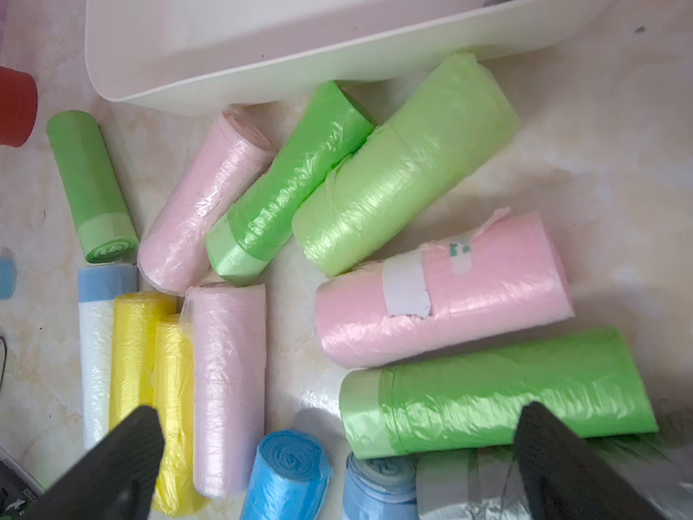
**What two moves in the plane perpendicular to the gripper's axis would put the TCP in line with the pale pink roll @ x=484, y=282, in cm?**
To center the pale pink roll @ x=484, y=282 on the tool axis, the gripper moves 7.1 cm to the right and 2.8 cm down.

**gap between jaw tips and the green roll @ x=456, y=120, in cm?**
I estimate 14.8 cm.

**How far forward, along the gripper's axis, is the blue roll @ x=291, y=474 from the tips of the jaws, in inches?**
About 3.5 in, forward only.

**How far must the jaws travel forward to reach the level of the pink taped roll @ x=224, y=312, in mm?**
Estimated 147 mm.

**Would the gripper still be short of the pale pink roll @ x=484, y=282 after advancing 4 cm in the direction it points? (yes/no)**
Yes

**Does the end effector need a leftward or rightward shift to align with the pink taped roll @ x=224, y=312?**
The answer is left.

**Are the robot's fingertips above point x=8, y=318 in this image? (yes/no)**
No.

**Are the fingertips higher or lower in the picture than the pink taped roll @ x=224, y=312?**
In the picture, the fingertips appear lower than the pink taped roll @ x=224, y=312.

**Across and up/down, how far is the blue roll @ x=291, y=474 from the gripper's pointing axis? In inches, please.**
To center the blue roll @ x=291, y=474 on the tool axis, the gripper moves 1.0 in to the left and 6.6 in down.

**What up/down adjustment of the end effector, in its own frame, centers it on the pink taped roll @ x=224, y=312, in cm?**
The up/down move of the end effector in its own frame that lines it up with the pink taped roll @ x=224, y=312 is 9.5 cm down.

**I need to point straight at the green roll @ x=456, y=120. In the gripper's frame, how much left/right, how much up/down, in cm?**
Aligning the claw with the green roll @ x=456, y=120 in the gripper's own frame takes 6.1 cm to the right and 3.3 cm up.

